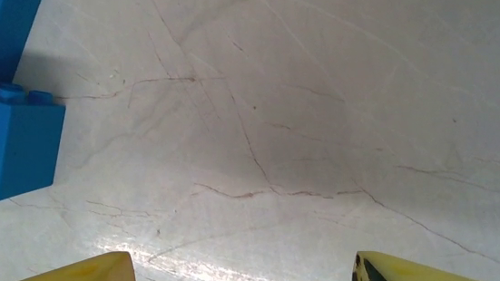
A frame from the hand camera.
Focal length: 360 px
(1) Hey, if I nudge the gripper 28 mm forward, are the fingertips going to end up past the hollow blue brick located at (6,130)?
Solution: No.
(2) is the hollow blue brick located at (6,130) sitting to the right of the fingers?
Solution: No.
